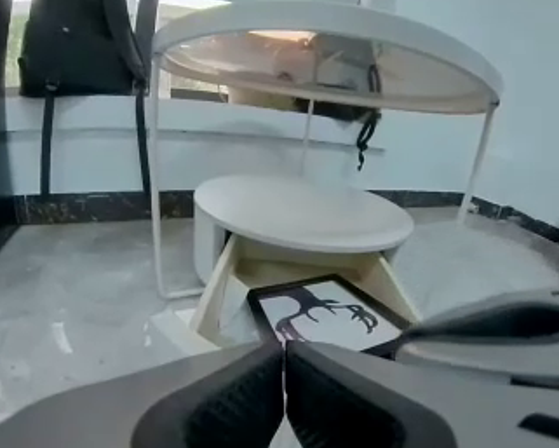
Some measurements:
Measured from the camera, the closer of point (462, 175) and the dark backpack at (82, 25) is the dark backpack at (82, 25).
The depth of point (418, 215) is 128 centimeters.
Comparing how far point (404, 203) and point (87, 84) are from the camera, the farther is point (404, 203).
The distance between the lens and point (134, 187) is 79 centimeters.
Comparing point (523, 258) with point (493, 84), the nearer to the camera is point (493, 84).
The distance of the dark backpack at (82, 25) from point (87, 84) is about 19 centimeters.
